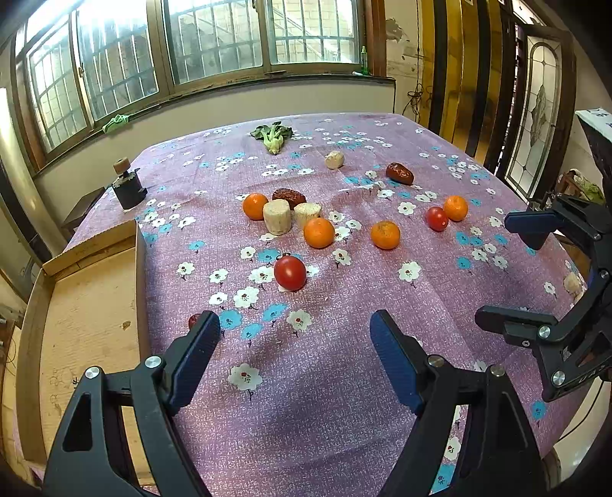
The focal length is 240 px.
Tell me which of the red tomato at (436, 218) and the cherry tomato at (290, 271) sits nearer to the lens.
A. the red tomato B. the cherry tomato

B

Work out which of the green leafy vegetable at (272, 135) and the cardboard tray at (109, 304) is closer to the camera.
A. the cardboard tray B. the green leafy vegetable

A

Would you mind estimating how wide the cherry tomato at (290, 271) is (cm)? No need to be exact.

3 cm

